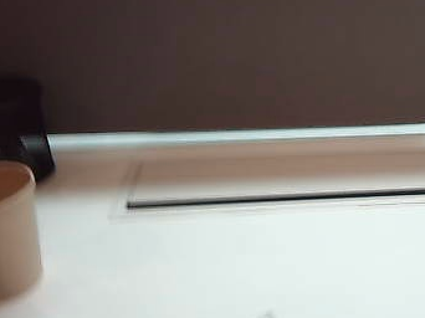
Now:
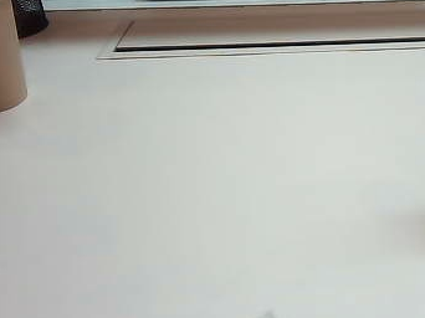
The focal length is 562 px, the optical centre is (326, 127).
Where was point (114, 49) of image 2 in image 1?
[126, 204]
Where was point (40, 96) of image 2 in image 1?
[55, 273]
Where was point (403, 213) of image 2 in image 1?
out of view
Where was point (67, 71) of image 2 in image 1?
[80, 237]
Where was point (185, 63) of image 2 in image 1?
[198, 225]
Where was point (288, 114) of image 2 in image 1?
[306, 299]
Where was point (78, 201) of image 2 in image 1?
out of view
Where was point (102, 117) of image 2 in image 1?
[120, 304]
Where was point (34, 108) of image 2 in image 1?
[50, 292]
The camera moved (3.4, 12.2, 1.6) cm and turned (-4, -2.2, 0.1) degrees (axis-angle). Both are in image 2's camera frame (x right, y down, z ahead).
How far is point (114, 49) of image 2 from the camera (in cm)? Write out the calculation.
Same point in image 1: (126, 204)
Lens distortion: small
Corrected for the turn = (126, 204) rotated by (4, 2.2, -0.1) degrees = (151, 164)
Disparity in y = 164 - 49 = 115 px
Pixels from centre = 164 - 127 = 37 px
Depth = (focal length * move down - pixels from centre * move ahead) / disparity = (562 * 12.2 - 37 * 1.6) / 115 = (6856.4 - 59.2) / 115 = 6797.2 / 115 = 59.1 cm
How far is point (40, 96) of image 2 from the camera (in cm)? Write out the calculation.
Same point in image 1: (55, 273)
Lens distortion: small
Corrected for the turn = (55, 273) rotated by (4, 2.2, -0.1) degrees = (85, 230)
Disparity in y = 230 - 96 = 134 px
Pixels from centre = 230 - 127 = 103 px
Depth = (focal length * move down - pixels from centre * move ahead) / disparity = (562 * 12.2 - 103 * 1.6) / 134 = (6856.4 - 164.8) / 134 = 6691.6 / 134 = 49.9 cm
